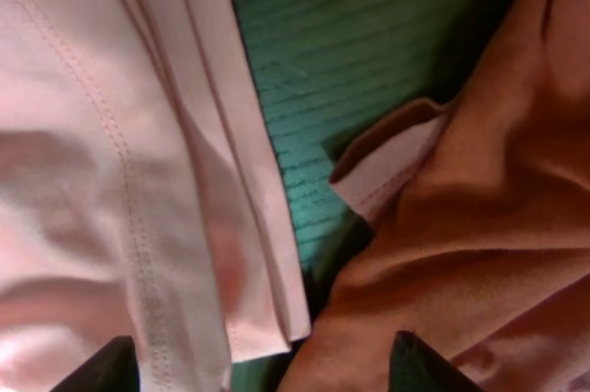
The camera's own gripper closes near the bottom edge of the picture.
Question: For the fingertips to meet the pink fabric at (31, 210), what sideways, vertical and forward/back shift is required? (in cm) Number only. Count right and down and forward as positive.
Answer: -6.4, -0.9, 5.1

